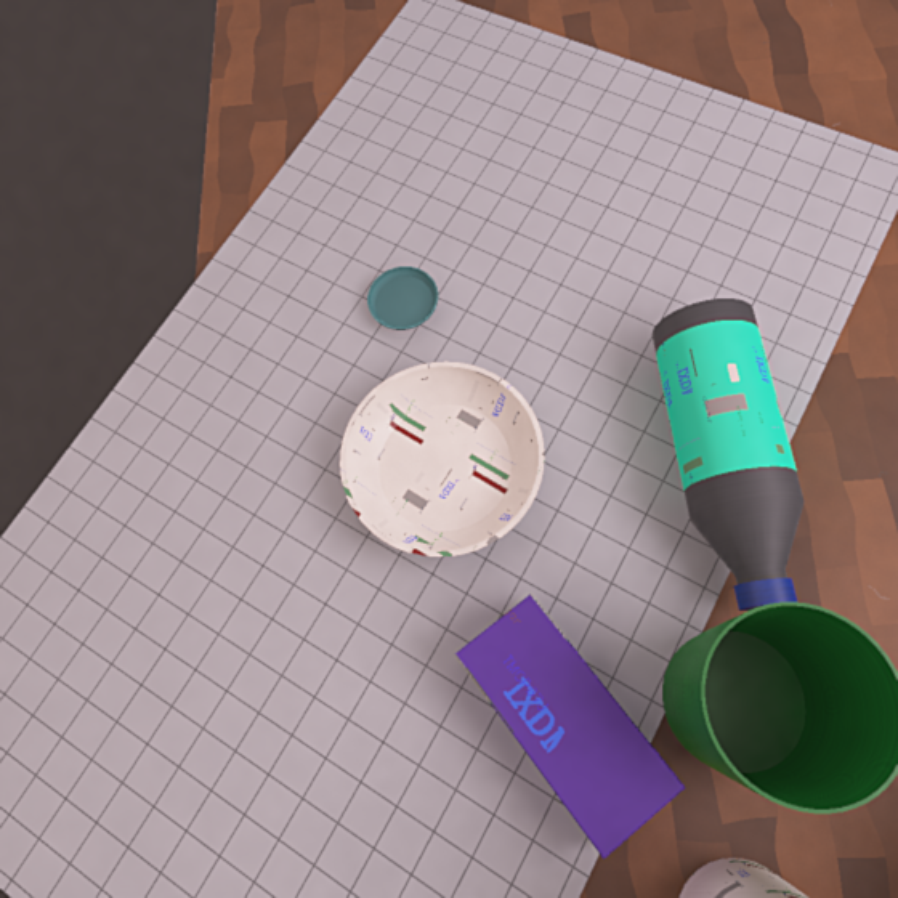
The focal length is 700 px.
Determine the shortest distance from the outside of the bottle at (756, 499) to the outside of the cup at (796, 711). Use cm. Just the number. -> 0.7
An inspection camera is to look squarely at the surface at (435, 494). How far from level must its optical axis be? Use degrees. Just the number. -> 90
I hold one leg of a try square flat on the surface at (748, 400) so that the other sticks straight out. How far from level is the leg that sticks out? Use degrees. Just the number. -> 81
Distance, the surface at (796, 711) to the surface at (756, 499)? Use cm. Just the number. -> 12.1
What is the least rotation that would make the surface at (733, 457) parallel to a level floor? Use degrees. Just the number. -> 19
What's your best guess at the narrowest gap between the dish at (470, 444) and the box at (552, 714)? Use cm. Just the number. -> 3.7
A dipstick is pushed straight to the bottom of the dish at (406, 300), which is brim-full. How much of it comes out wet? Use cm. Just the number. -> 0.6
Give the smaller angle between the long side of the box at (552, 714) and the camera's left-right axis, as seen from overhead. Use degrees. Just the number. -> 53
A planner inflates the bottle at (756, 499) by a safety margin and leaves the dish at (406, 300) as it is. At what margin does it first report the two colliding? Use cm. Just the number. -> 14.6
